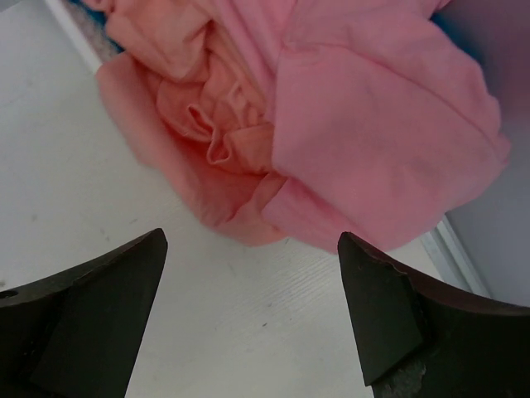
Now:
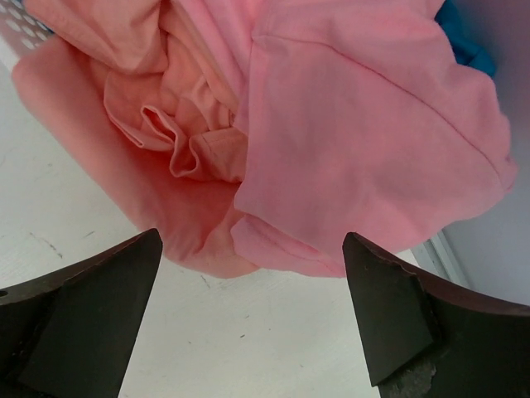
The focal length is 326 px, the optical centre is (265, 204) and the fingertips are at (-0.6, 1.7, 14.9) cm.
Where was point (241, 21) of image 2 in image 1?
[272, 32]
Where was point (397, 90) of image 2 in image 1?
[403, 80]
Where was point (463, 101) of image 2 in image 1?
[458, 85]
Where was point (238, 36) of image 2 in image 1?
[269, 44]
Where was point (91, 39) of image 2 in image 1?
[152, 54]
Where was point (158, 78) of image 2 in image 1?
[200, 88]
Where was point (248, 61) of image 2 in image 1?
[277, 64]
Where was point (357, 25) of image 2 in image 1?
[370, 29]
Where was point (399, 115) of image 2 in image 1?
[405, 99]
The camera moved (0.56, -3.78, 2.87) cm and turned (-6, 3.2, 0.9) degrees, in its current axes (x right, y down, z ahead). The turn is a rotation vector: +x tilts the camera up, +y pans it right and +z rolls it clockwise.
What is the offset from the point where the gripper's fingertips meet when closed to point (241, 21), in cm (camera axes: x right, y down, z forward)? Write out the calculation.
Match in image 1: (272, 32)
Lens distortion: small
Corrected for the turn = (272, 32) rotated by (6, -3.2, -0.9) degrees = (250, -14)
Disparity in y = -14 - 21 = -35 px
Pixels from centre = -14 - 204 = -218 px
Depth = (focal length * move down - pixels from centre * move ahead) / disparity = (326 * (-3.78) - (-218) * 2.87) / (-35) = (-1232.28 - (-625.66)) / (-35) = -606.62 / (-35) = 17.3 cm
Right of the camera = (x - centre x) * depth / focal length = (241 - 265) * 17.3 / 326 = -1.3 cm
Down from the camera = (y - centre y) * depth / focal length = (21 - 204) * 17.3 / 326 = -9.7 cm
Offset = (right, down, depth) - fingertips = (-1.3, -9.7, 17.3) - (-0.6, 1.7, 14.9) = (-0.7, -11.4, 2.4) cm
Between the fingers? no
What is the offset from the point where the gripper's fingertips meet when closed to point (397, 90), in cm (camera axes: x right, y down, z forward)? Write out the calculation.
Match in image 1: (403, 80)
Lens distortion: small
Corrected for the turn = (403, 80) rotated by (6, -3.2, -0.9) degrees = (386, 40)
Disparity in y = 40 - 90 = -50 px
Pixels from centre = 40 - 204 = -164 px
Depth = (focal length * move down - pixels from centre * move ahead) / disparity = (326 * (-3.78) - (-164) * 2.87) / (-50) = (-1232.28 - (-470.68)) / (-50) = -761.6 / (-50) = 15.2 cm
Right of the camera = (x - centre x) * depth / focal length = (397 - 265) * 15.2 / 326 = 6.2 cm
Down from the camera = (y - centre y) * depth / focal length = (90 - 204) * 15.2 / 326 = -5.3 cm
Offset = (right, down, depth) - fingertips = (6.2, -5.3, 15.2) - (-0.6, 1.7, 14.9) = (6.8, -7.0, 0.3) cm
Between the fingers? no
